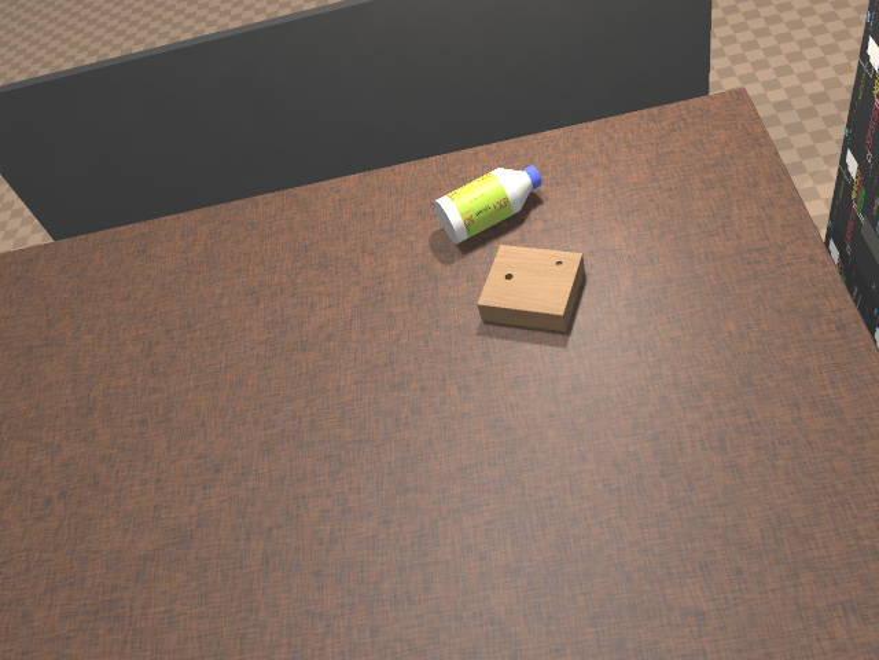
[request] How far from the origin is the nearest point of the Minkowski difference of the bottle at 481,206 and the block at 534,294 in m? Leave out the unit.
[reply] 0.048
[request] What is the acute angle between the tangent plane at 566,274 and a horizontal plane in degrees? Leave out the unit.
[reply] 1
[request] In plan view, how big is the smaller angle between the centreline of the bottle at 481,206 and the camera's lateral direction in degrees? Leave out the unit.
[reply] 27
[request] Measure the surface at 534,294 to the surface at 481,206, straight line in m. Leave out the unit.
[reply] 0.155
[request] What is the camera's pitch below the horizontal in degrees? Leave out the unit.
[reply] 50
